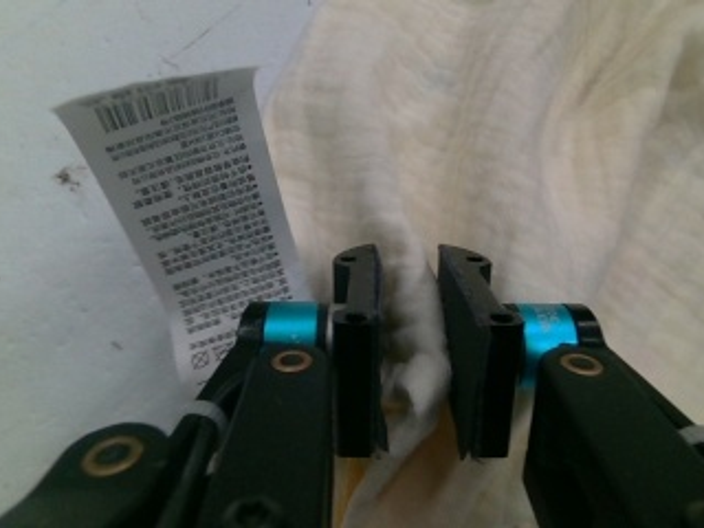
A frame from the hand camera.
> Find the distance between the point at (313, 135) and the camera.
11.4 cm
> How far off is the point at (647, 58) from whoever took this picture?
14.8 cm
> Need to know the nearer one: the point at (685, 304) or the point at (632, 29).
the point at (685, 304)
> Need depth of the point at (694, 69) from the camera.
15.1 cm
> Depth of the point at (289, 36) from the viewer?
13.9 cm
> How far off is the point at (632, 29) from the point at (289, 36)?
11.5 cm
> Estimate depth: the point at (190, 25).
13.6 cm
